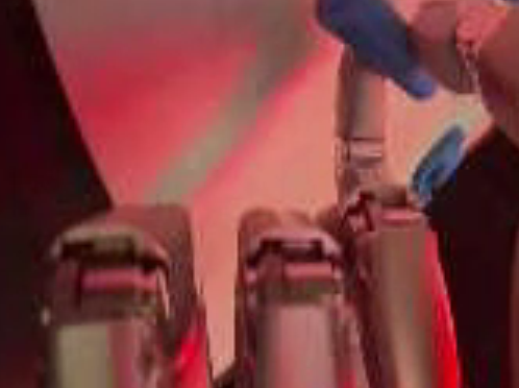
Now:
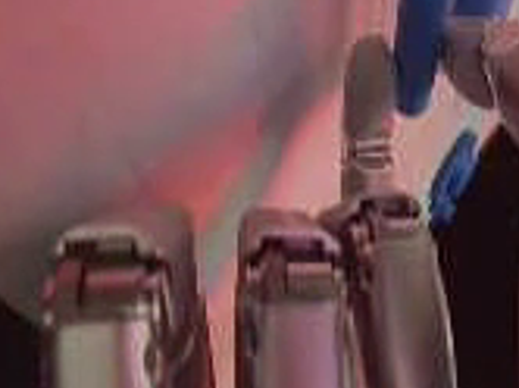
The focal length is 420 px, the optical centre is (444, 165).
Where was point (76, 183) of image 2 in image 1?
[160, 2]
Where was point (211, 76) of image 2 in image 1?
out of view
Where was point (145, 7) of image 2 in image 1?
out of view
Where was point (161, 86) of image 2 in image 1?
out of view
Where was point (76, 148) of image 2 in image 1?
out of view
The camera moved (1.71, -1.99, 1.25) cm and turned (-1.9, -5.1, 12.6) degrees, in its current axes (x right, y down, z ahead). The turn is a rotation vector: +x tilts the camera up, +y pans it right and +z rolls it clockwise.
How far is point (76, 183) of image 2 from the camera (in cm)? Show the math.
Same point in image 1: (160, 2)
Lens distortion: too large to triangulate
Depth ~ 6.6 cm
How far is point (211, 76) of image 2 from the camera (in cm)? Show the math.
Same point in image 1: out of view, so can't triangulate
Depth ~ 8.9 cm
